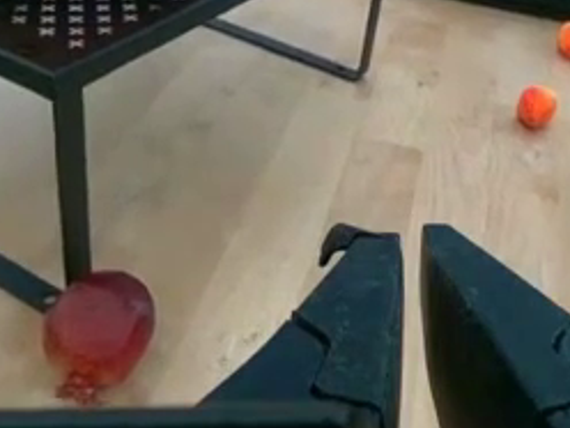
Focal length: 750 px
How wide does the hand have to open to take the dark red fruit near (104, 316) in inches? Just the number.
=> 1.6
